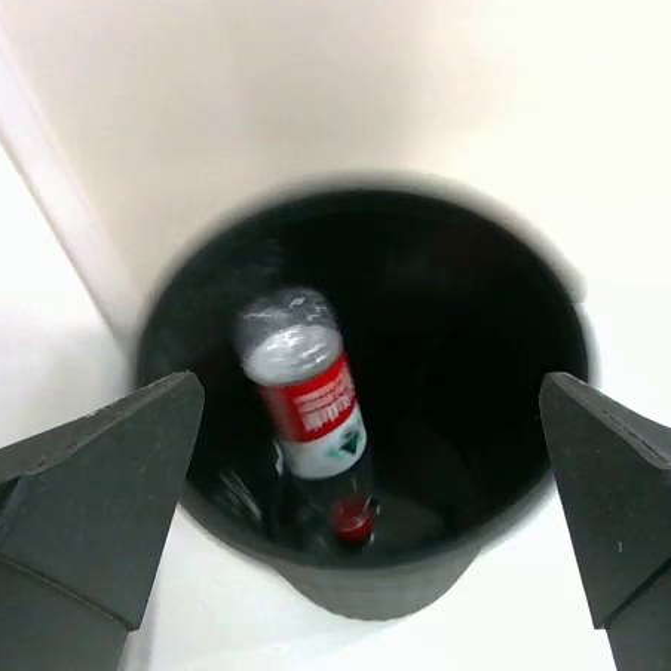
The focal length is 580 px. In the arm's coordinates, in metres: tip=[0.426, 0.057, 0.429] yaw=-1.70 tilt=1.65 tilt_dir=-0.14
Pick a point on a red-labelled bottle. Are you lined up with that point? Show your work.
Red-labelled bottle: at (294, 358)
Going straight down, the gripper lands at: (398, 583)
Offset right in the image: about -0.067 m
Offset up in the image: about 0.150 m
Image right, in the arm's axes = (cos(yaw), sin(yaw)) = (cos(-1.70), sin(-1.70)) = (-0.129, -0.992)
Image up, in the arm's axes = (-sin(yaw), cos(yaw)) = (0.992, -0.129)
Move = offset right * image right + offset up * image up = -0.067 * (-0.129, -0.992) + 0.150 * (0.992, -0.129) = (0.157, 0.047) m
New position = tip + move = (0.426, 0.057) + (0.157, 0.047) = (0.583, 0.104) m
Distance to move = sqrt(0.157^2 + 0.047^2) = 0.164 m
Lined up (within 0.02 m)? 0.164 >= 0.02, so no
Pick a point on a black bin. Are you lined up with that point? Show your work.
Black bin: at (455, 318)
Going straight down, the gripper lands at: (398, 583)
Offset right in the image: about 0.040 m
Offset up in the image: about 0.199 m
Image right, in the arm's axes = (cos(yaw), sin(yaw)) = (cos(-1.70), sin(-1.70)) = (-0.129, -0.992)
Image up, in the arm's axes = (-sin(yaw), cos(yaw)) = (0.992, -0.129)
Move = offset right * image right + offset up * image up = 0.040 * (-0.129, -0.992) + 0.199 * (0.992, -0.129) = (0.192, -0.065) m
New position = tip + move = (0.426, 0.057) + (0.192, -0.065) = (0.618, -0.008) m
Distance to move = sqrt(0.192^2 + (-0.065)^2) = 0.203 m
Lined up (within 0.02 m)? 0.203 >= 0.02, so no
